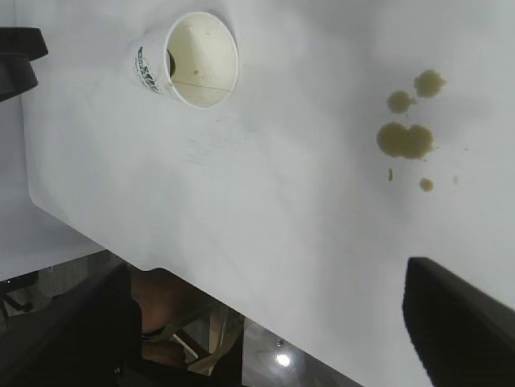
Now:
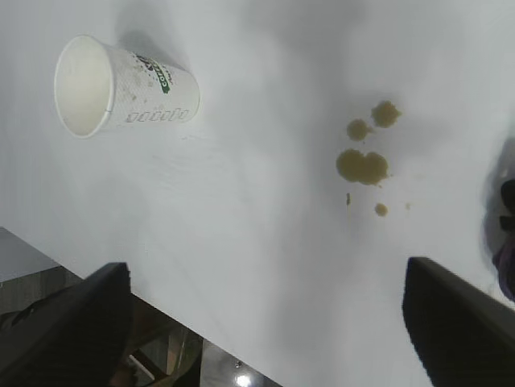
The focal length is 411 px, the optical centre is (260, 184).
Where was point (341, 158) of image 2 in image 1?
[382, 132]
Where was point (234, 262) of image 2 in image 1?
[273, 242]
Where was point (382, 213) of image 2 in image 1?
[428, 188]
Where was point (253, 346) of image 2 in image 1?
[295, 325]
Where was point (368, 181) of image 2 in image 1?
[412, 155]
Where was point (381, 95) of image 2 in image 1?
[422, 64]
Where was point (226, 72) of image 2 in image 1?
[261, 49]
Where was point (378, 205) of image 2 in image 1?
[423, 180]
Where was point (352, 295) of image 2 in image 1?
[395, 273]
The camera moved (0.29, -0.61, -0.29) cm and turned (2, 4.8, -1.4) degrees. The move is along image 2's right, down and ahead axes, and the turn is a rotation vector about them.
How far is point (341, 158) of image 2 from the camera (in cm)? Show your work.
Match in image 1: (382, 132)
Lens distortion: small
With the camera's turn undone = (382, 132) rotated by (-2, -4.8, 1.4) degrees = (346, 150)
Disparity in y = 150 - 158 = -8 px, too small to triangulate
Estimated depth ≈ 33.8 cm
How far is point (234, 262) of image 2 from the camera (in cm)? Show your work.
Match in image 1: (273, 242)
Lens distortion: small
With the camera's turn undone = (273, 242) rotated by (-2, -4.8, 1.4) degrees = (237, 257)
Disparity in y = 257 - 262 = -5 px, too small to triangulate
Estimated depth ≈ 40.6 cm
